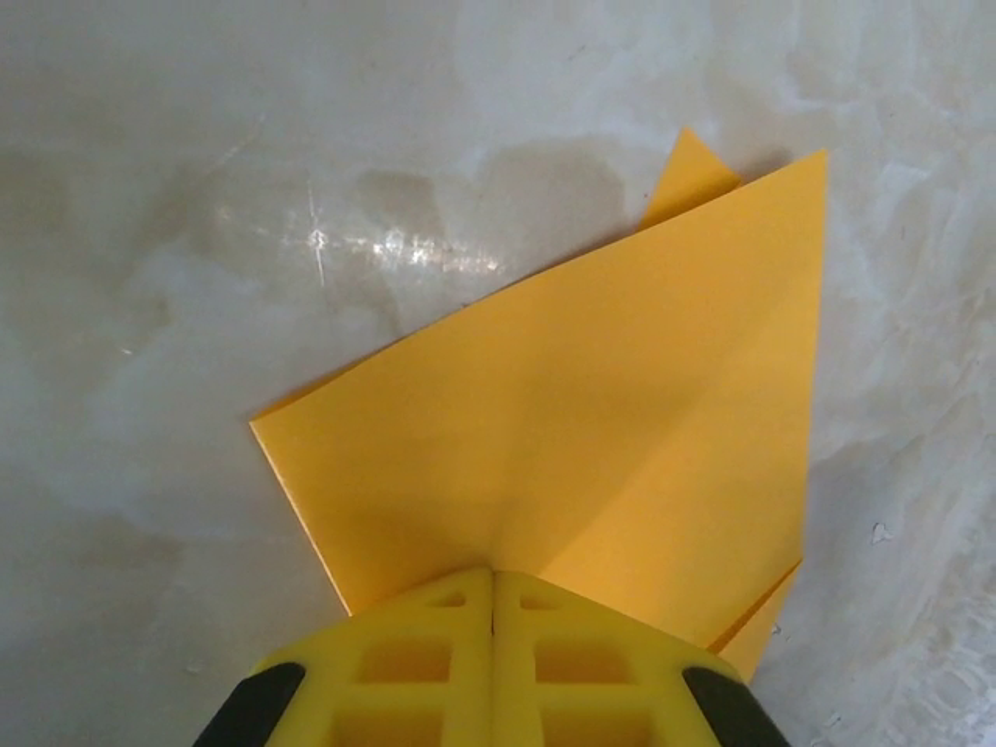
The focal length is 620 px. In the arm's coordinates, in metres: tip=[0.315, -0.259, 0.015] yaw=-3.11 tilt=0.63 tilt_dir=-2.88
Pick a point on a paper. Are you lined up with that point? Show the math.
Paper: at (592, 403)
Where the gripper would land if it went straight down: (488, 597)
Error right in the picture ≈ 0.018 m
Error up in the picture ≈ 0.028 m
Picture right, in the arm's axes = (cos(yaw), sin(yaw)) = (cos(-3.11), sin(-3.11)) = (-1.000, -0.032)
Picture up, in the arm's axes = (-sin(yaw), cos(yaw)) = (0.032, -1.000)
Move = error right × picture right + error up × picture up = 0.018 × (-1.000, -0.032) + 0.028 × (0.032, -1.000) = (-0.017, -0.029) m
Goal = tip + move = (0.315, -0.259) + (-0.017, -0.029) = (0.298, -0.288) m
Length of the move = √((-0.017)² + (-0.029)²) = 0.034 m
Lined up (within 0.02 m)? 0.034 ≥ 0.02, so no
